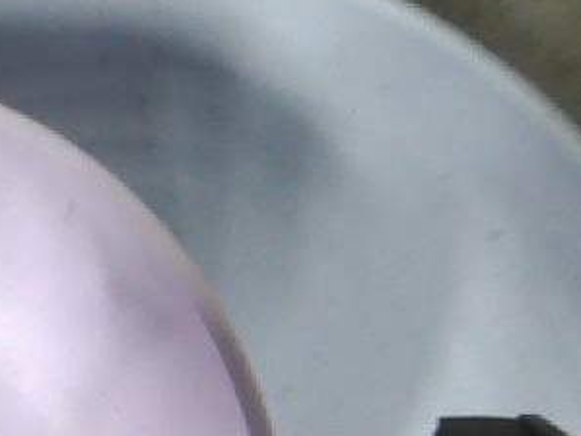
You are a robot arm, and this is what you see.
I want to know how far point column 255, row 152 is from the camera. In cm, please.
18.6 centimeters
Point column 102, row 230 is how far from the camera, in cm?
15.6 centimeters
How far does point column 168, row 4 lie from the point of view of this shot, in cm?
18.1 centimeters
